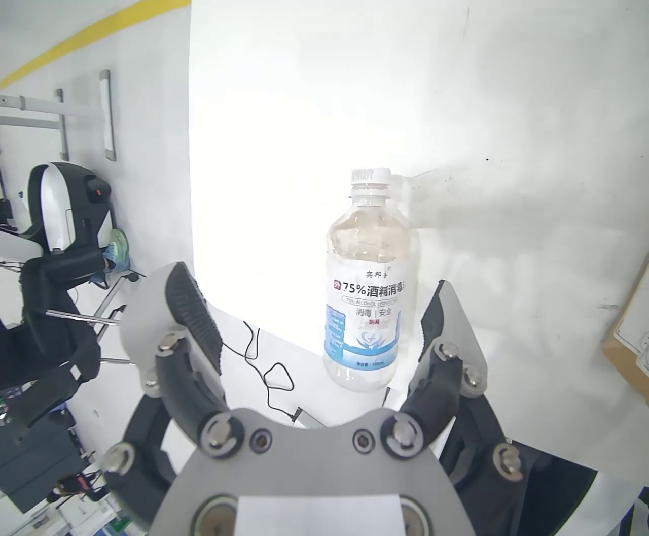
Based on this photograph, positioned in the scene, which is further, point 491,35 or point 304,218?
point 304,218

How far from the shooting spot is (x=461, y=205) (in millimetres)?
188

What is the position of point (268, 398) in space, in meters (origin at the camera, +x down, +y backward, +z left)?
(0.688, -1.301, 0.257)

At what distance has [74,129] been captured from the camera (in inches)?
58.44

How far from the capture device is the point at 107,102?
4.093ft

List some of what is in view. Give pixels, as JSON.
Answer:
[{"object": "clear labelled bottle", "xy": [368, 285]}]

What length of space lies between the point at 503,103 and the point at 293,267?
0.226m

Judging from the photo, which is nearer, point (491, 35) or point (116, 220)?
point (491, 35)

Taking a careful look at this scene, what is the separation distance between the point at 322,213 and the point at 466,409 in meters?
0.200

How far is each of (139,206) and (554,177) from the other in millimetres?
1720

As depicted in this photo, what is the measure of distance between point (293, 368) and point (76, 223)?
57.34 inches

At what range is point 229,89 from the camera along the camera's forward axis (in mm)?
250

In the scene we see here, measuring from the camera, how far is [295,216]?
25.8 centimetres

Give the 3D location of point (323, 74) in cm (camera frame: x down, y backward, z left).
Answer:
(-17.3, -20.7, -0.6)

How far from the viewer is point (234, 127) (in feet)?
0.855

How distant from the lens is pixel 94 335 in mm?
1225

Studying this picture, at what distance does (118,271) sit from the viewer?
158.5 cm
